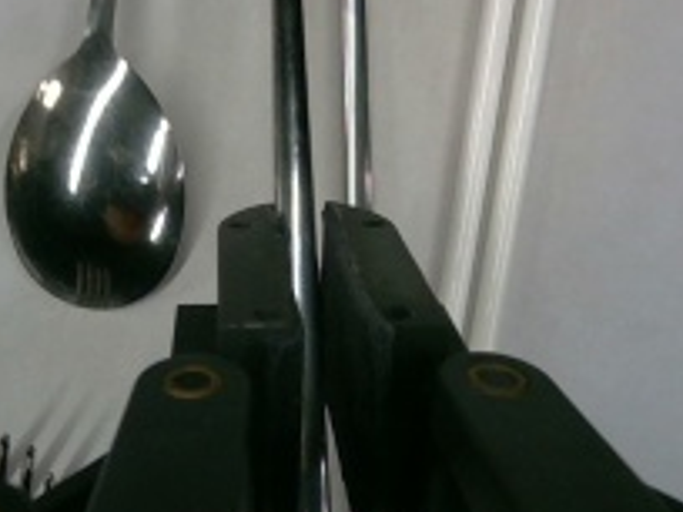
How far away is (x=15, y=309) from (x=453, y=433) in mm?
110

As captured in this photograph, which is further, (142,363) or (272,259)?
(142,363)

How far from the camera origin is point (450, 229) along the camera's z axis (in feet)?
0.519

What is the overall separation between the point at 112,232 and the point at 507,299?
0.271 feet

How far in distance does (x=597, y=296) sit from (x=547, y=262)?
0.040 feet

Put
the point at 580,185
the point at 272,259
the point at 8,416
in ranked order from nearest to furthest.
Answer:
the point at 272,259 → the point at 8,416 → the point at 580,185

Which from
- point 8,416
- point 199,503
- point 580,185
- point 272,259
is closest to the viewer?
point 199,503

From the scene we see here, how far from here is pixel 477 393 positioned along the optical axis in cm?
6.9

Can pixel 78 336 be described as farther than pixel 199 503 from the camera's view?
Yes

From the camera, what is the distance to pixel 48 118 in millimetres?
137

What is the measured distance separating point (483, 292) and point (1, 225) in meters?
0.103

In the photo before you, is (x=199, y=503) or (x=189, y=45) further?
(x=189, y=45)

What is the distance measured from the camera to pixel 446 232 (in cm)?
15.8

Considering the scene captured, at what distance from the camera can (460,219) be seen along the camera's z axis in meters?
0.159

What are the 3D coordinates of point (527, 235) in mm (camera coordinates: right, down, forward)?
(38, -5, 160)

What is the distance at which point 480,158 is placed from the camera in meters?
0.161

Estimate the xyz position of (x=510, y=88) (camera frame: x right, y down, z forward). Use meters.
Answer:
(0.036, -0.037, 0.163)

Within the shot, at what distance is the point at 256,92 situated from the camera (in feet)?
0.513

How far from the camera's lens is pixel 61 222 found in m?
0.140

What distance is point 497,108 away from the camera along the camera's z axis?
0.531 feet

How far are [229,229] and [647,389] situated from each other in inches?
4.05

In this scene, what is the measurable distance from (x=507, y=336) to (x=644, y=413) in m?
0.031

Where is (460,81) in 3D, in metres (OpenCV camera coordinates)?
(0.025, -0.038, 0.162)
